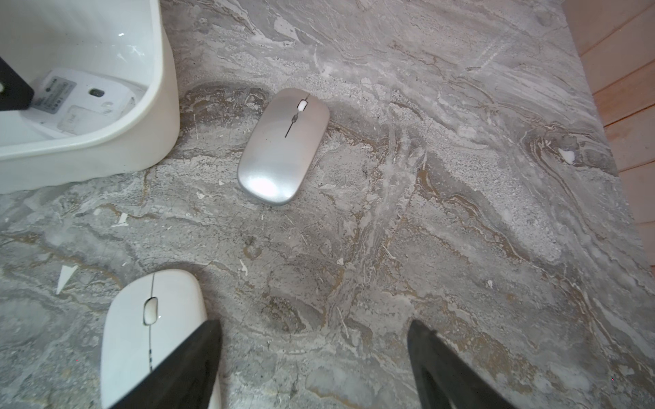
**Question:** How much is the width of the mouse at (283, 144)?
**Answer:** roughly 5.7 centimeters

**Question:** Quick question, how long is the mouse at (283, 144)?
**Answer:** roughly 10.8 centimeters

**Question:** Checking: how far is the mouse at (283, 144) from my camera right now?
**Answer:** roughly 19.6 centimeters

